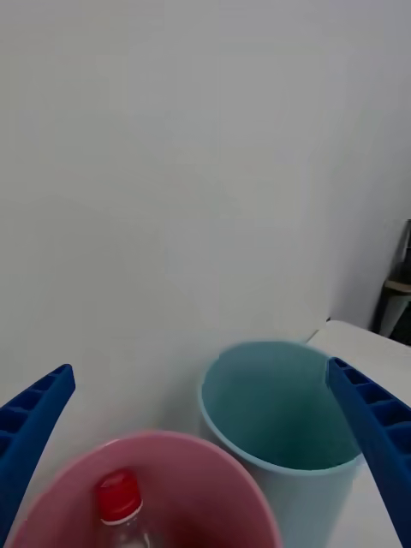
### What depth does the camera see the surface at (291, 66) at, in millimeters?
381 mm

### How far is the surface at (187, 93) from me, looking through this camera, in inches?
11.0 in

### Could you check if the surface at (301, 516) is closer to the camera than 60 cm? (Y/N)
Y

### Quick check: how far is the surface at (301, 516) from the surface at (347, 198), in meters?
0.564 m

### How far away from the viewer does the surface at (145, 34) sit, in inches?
9.3 in

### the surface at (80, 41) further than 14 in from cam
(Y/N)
N

